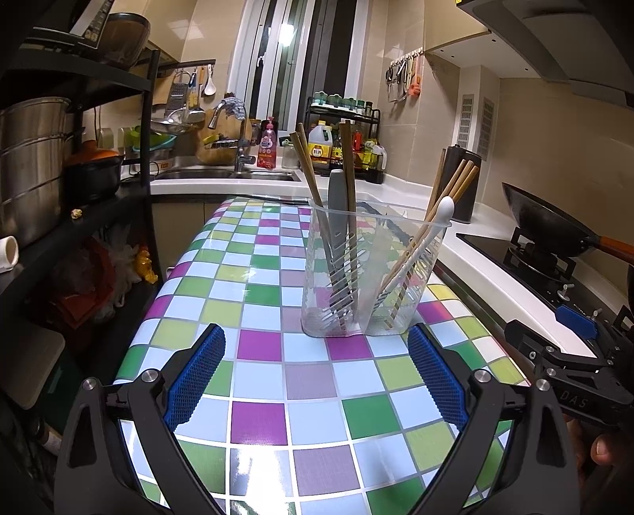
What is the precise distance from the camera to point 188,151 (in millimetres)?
1140

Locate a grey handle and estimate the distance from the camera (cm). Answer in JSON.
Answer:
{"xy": [337, 198], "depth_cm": 20.4}

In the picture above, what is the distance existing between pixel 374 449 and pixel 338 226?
20.4cm

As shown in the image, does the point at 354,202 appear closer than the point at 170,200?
Yes

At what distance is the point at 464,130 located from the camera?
0.848 meters

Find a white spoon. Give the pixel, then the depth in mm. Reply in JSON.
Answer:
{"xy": [428, 234], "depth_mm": 236}

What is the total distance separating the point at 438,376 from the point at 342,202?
0.160m

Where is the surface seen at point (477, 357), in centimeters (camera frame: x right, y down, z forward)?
(21.3, 13.2, 25.3)

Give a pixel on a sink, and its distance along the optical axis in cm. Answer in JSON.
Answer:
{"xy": [222, 170], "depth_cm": 113.3}

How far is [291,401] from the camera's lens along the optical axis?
197mm

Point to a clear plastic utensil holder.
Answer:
[373, 277]

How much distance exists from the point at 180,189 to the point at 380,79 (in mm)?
1277

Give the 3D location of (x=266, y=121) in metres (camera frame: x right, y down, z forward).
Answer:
(-0.273, -0.734, 1.153)

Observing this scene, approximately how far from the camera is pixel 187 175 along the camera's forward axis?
42.31 inches

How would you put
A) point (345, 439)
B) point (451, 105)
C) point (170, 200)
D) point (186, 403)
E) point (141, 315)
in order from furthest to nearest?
point (451, 105), point (170, 200), point (141, 315), point (345, 439), point (186, 403)

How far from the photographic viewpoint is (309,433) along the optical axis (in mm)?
168

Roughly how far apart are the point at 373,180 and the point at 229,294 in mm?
1060

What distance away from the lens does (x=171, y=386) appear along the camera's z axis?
0.063 m

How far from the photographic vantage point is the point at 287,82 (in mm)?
1185

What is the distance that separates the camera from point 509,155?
74.9 centimetres

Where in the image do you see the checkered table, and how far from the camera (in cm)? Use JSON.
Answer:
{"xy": [258, 380], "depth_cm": 21.1}
